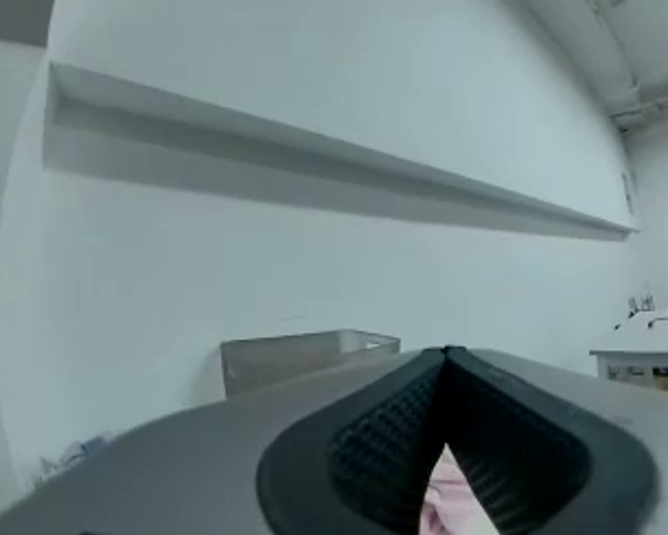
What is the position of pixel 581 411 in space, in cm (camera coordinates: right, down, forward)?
(5.4, 3.7, 6.2)

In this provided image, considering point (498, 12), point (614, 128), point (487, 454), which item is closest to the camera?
point (487, 454)

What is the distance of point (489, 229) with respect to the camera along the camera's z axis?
1.374m

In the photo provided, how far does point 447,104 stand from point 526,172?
0.603 m

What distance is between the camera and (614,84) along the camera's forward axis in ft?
7.423

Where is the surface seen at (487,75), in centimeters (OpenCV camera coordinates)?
(64.6, -84.1, 117.7)

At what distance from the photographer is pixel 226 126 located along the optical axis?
72.9cm

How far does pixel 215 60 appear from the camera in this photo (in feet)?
2.005

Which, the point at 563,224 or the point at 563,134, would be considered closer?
the point at 563,134

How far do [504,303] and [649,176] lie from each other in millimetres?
3946

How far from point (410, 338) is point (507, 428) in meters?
1.042

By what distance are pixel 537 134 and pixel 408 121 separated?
1.039 m

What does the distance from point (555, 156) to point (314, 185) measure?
1505 mm

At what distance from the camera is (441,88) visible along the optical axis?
0.992m

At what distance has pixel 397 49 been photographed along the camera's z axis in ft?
2.897

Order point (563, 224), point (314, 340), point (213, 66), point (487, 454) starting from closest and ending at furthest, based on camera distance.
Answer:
point (487, 454), point (213, 66), point (314, 340), point (563, 224)

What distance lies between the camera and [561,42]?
6.223 feet

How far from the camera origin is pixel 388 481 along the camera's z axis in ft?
0.287

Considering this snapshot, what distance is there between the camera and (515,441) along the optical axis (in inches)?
2.94

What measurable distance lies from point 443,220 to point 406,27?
0.729 m

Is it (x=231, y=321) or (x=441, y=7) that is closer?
(x=231, y=321)

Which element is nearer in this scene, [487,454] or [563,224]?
[487,454]

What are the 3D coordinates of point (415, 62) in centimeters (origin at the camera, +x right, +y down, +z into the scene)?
(23.8, -67.1, 92.7)
